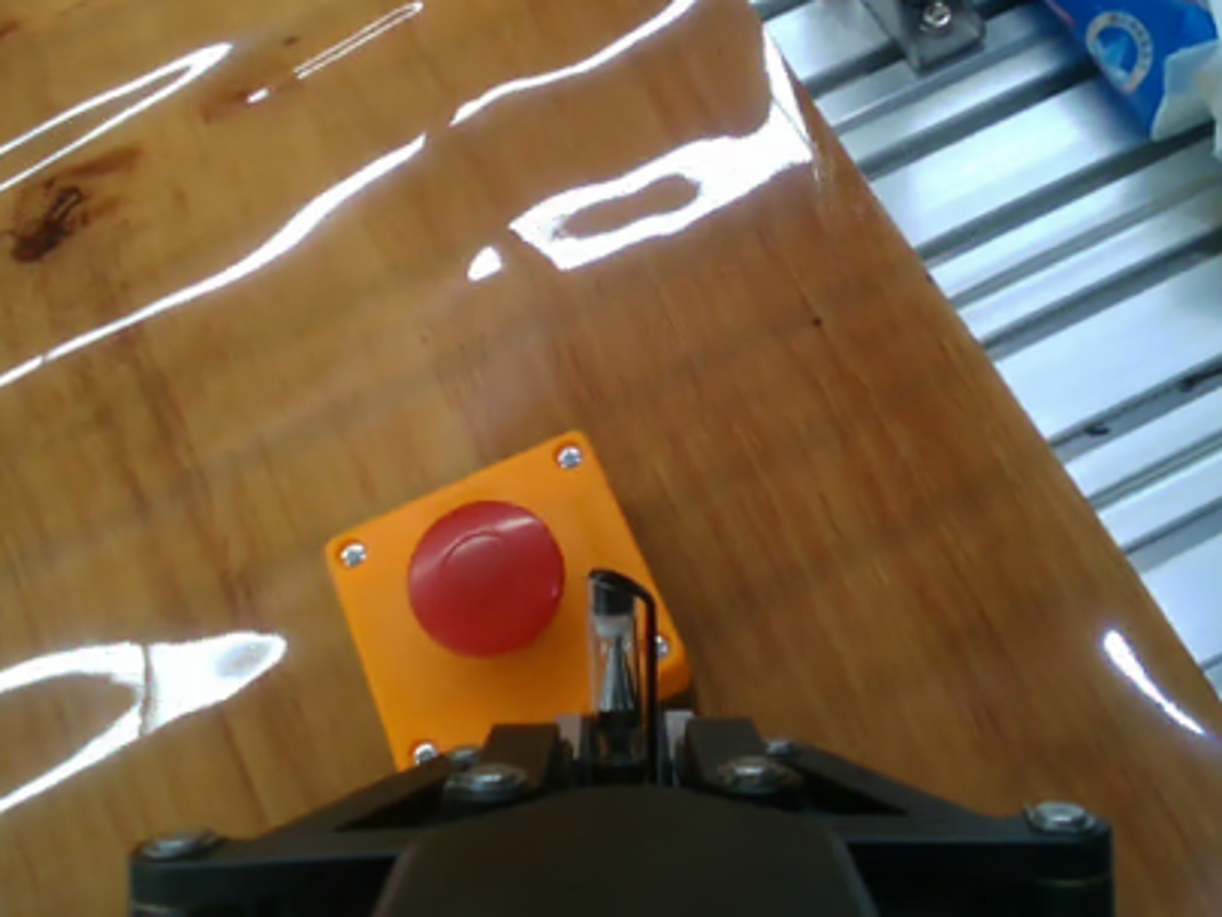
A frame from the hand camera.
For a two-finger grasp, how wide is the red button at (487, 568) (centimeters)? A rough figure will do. 4 cm.
